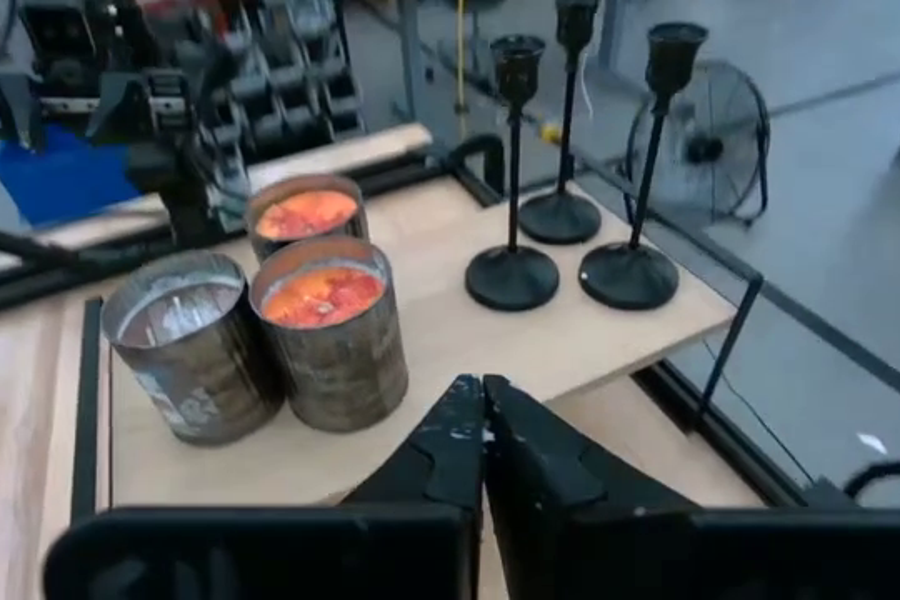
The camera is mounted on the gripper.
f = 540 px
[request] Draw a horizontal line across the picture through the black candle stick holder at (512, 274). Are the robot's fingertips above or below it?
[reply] below
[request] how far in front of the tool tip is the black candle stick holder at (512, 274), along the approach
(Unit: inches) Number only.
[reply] 10.8
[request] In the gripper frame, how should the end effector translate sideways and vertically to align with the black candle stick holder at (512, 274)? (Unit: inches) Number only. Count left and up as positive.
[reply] [-2.0, -2.4]
